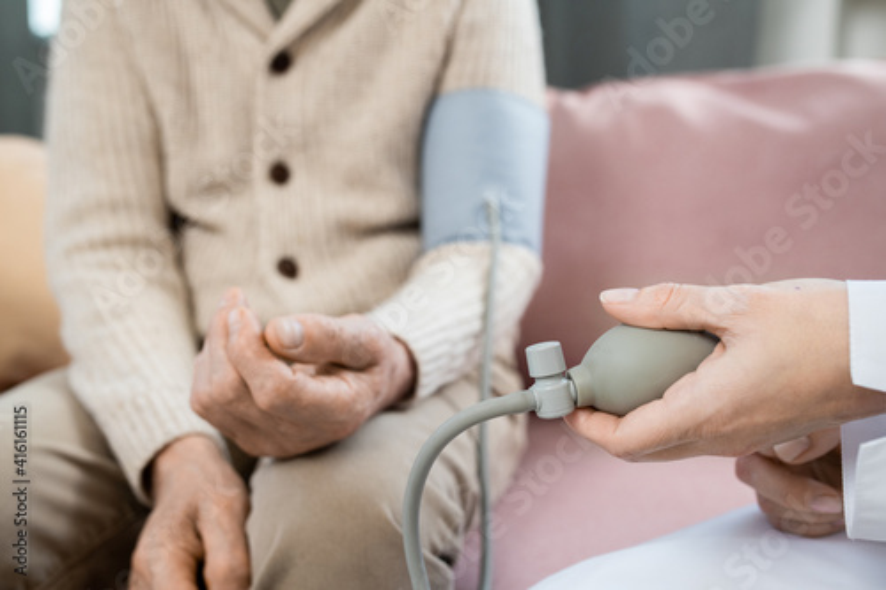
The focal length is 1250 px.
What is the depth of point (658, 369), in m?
0.73
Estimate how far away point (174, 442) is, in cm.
104.6
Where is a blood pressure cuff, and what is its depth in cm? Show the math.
Pixel: (484, 167)
Opposite edges: (474, 240), (493, 91)
Size in pixels = sqrt((493 - 474)**2 + (240 - 91)**2) = 150 px
Actual size ~ 13.5 cm
Distance = focal length * actual size / size in pixels = 1250 * 13.5 / 150 = 112.5 cm
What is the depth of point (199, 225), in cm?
120.6
